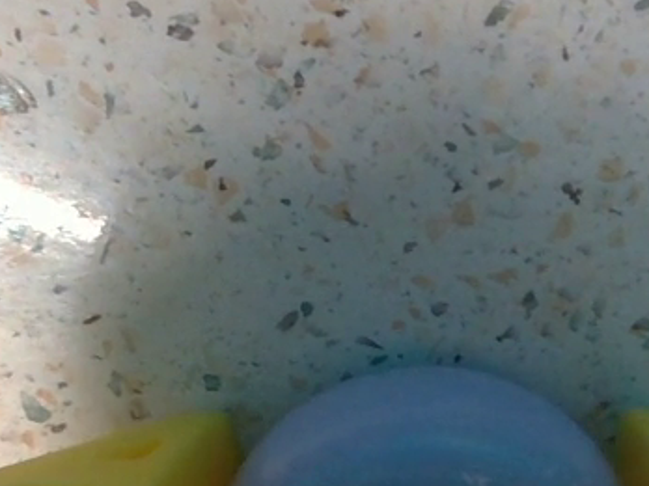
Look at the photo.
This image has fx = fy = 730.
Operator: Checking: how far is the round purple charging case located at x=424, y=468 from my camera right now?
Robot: 74 millimeters
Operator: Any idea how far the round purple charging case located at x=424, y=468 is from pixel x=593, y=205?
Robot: 35 millimeters
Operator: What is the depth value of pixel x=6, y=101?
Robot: 82 millimeters
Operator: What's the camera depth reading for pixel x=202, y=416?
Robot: 92 millimeters
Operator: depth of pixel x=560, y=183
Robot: 81 millimeters
